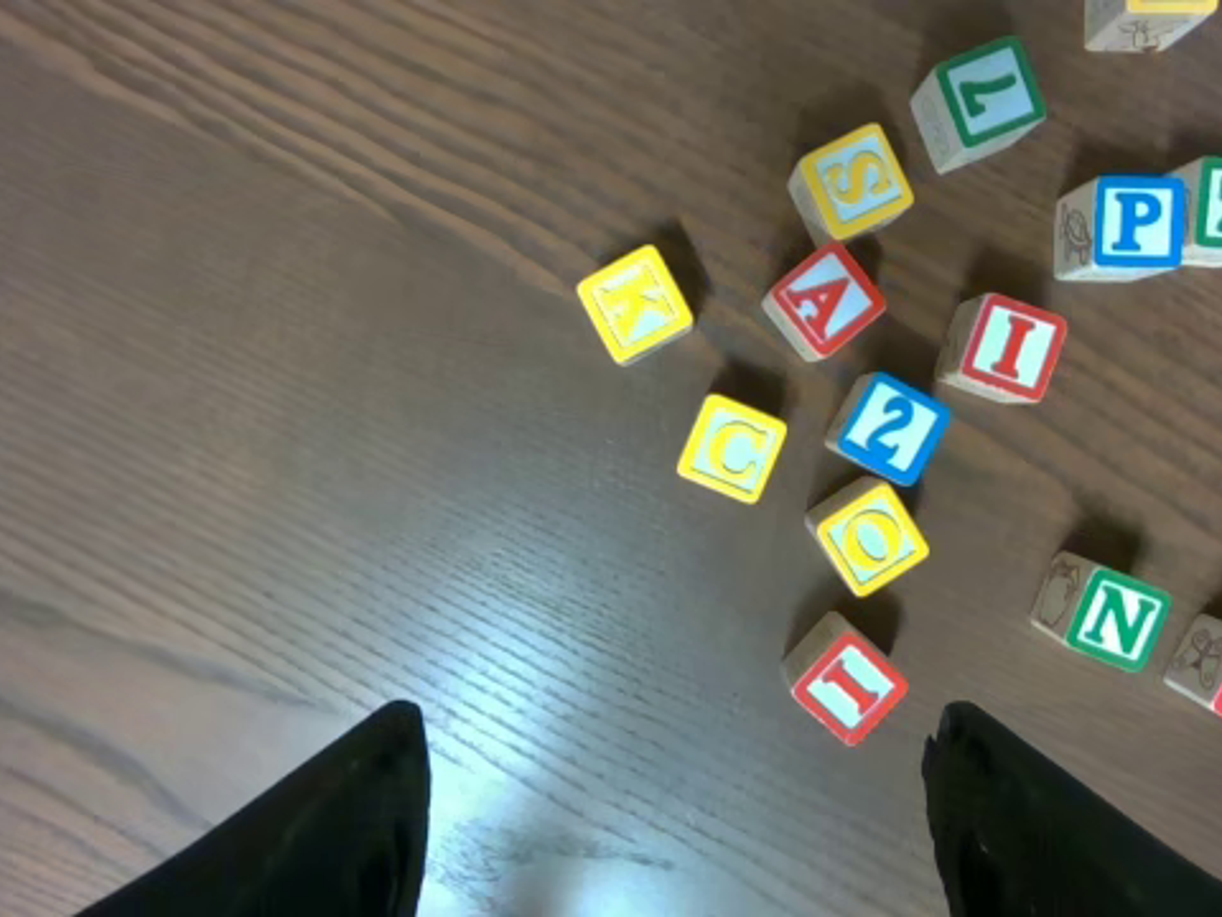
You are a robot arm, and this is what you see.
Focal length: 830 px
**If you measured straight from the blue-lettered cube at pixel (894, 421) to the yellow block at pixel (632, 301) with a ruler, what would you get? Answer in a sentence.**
The blue-lettered cube at pixel (894, 421) and the yellow block at pixel (632, 301) are 9.6 cm apart.

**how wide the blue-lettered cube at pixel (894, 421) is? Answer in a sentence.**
The blue-lettered cube at pixel (894, 421) is approximately 3.4 cm in width.

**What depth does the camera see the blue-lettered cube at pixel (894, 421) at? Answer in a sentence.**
The distance from the camera to the blue-lettered cube at pixel (894, 421) is 27.7 cm.

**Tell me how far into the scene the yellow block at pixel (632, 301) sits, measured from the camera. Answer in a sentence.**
From the lens, the yellow block at pixel (632, 301) is about 27.6 cm away.

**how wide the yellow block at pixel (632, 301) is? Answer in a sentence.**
Side to side, the width of the yellow block at pixel (632, 301) is about 3.0 cm.

